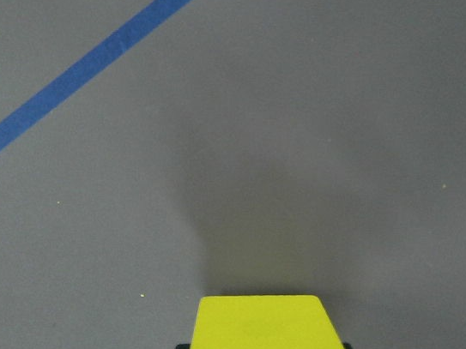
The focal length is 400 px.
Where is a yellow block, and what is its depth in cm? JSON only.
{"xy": [233, 323], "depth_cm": 14.2}
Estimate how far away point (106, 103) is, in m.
0.173
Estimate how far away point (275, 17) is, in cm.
17.1
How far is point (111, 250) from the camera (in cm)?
17.4
